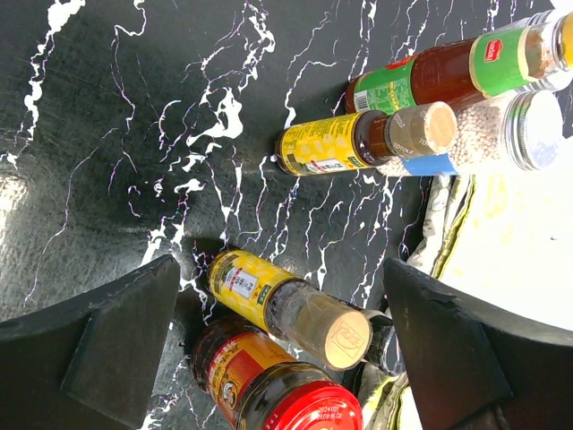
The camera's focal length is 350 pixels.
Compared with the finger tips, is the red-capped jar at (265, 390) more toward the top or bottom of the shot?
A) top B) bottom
B)
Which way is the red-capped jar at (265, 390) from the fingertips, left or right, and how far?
1.0 centimetres to the left
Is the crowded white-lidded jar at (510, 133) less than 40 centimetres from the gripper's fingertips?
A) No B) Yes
B)
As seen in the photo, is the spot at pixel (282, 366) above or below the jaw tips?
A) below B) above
A)
